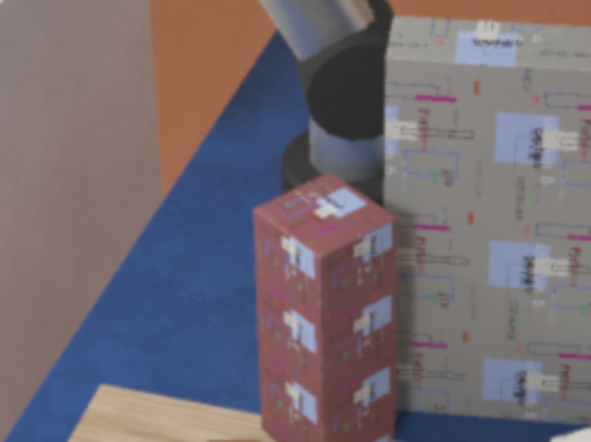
Operator: Depth estimate for the box at (x=536, y=215), please.
Robot: Around 1.39 m.
Operator: How far off is the surface at (x=138, y=244) from whoever took this picture?
Robot: Estimated at 1.69 m.
Operator: Say the depth of the surface at (x=273, y=49).
Robot: 1.92 m from the camera.
Operator: How far away from the viewer does the surface at (x=335, y=275) sit?
Robot: The surface at (x=335, y=275) sits about 1.35 m away.
